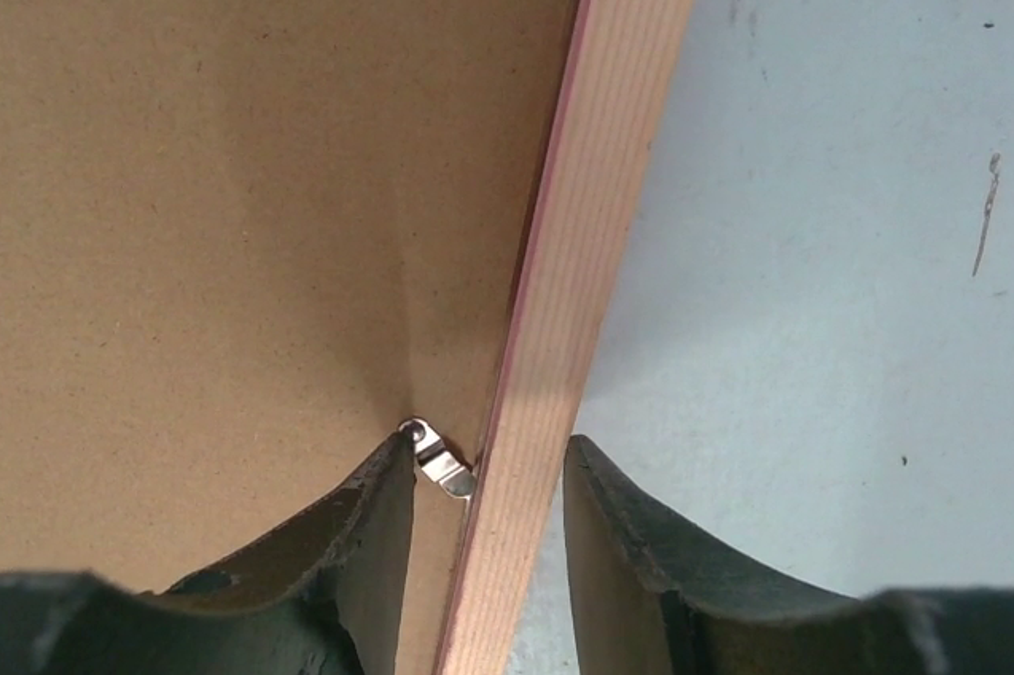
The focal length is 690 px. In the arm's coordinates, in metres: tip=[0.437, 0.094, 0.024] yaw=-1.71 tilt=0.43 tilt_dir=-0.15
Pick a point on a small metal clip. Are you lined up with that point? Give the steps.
Small metal clip: pixel (444, 468)
Spot straight below the gripper: (486, 447)
Offset right in the picture ≈ -0.010 m
Offset up in the picture ≈ -0.008 m
Picture right, in the arm's axes = (cos(yaw), sin(yaw)) = (cos(-1.71), sin(-1.71)) = (-0.139, -0.990)
Picture up, in the arm's axes = (-sin(yaw), cos(yaw)) = (0.990, -0.139)
Move = offset right × picture right + offset up × picture up = -0.010 × (-0.139, -0.990) + (-0.008) × (0.990, -0.139) = (-0.007, 0.011) m
Target = tip + move = (0.437, 0.094) + (-0.007, 0.011) = (0.430, 0.105) m
Length of the move = √((-0.007)² + 0.011²) = 0.013 m
Lined up (within 0.02 m)? 0.013 < 0.02, so yes
